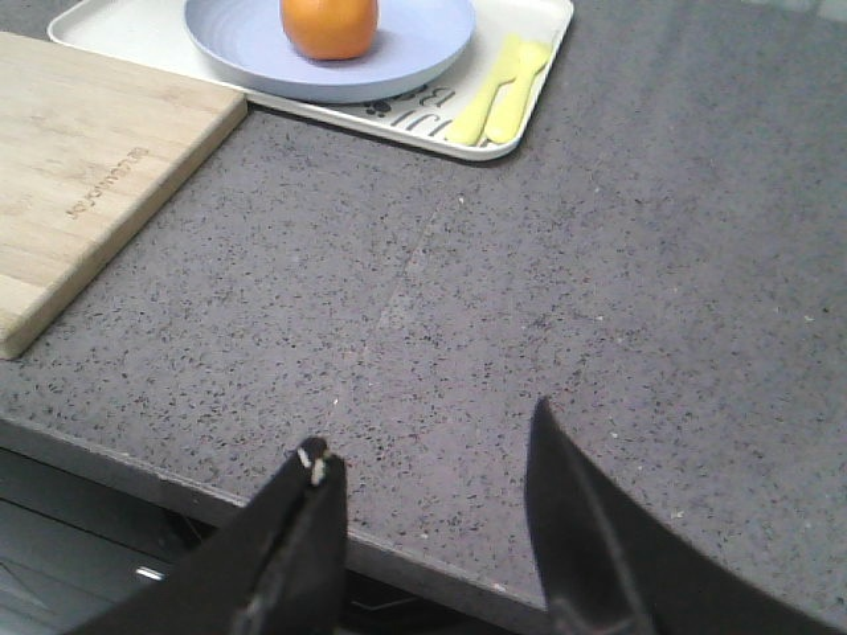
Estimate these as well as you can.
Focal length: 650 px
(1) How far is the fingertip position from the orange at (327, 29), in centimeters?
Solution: 44.1 cm
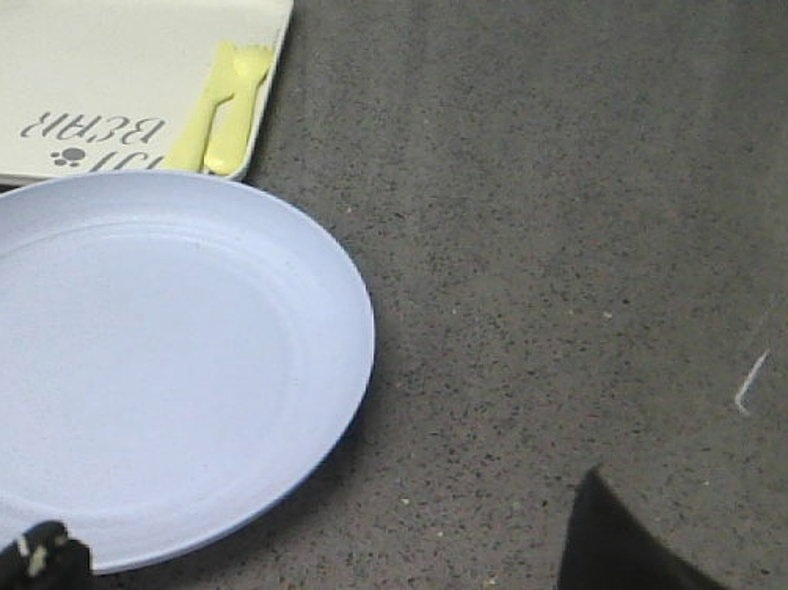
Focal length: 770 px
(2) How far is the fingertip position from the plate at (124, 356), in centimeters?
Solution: 25.7 cm
